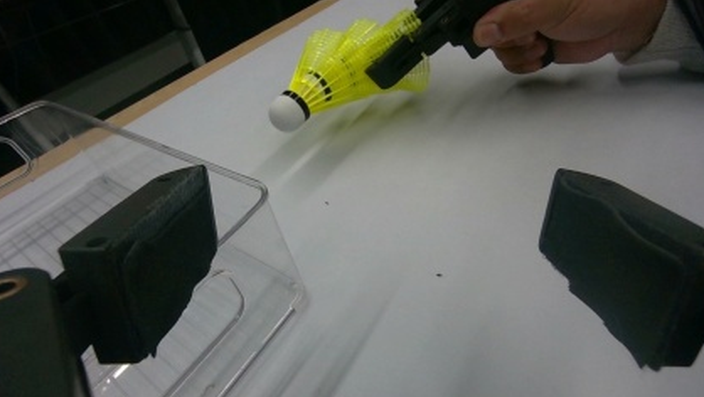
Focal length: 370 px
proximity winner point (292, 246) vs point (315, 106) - Point (292, 246)
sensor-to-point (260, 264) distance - 160 millimetres
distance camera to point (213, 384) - 171 millimetres
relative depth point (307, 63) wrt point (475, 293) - 94 millimetres
